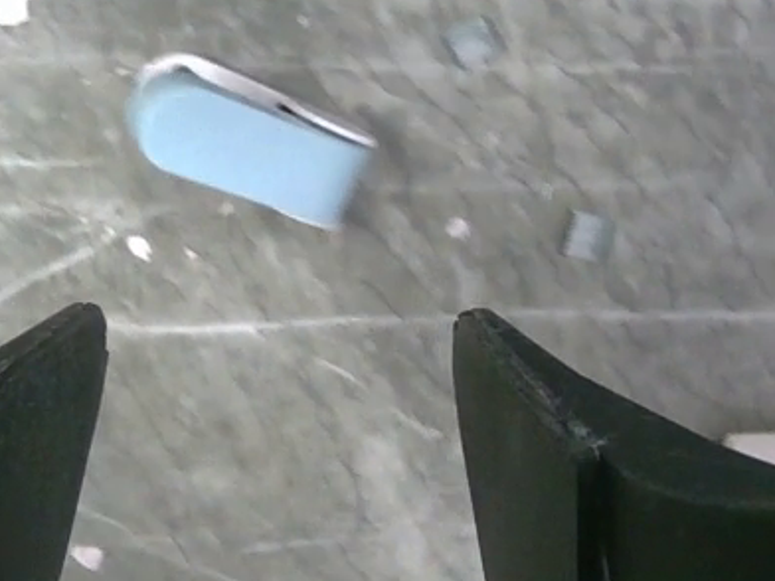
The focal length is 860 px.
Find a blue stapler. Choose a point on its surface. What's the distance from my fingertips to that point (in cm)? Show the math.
Where the fingertips would meet: at (278, 327), depth ~ 14.9 cm
Blue stapler: at (224, 133), depth ~ 20.4 cm
Forward = object depth - fingertip depth = 20.4 - 14.9 = 5.5 cm
Right of the fingertips ~ -1.5 cm
Down from the fingertips ~ -3.9 cm
Total distance = sqrt(forward**2 + right**2 + down**2) = sqrt(5.5**2 + (-1.5)**2 + (-3.9)**2) = 6.9 cm
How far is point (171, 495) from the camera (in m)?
0.275
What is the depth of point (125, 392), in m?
0.267
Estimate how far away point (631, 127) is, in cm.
24.9
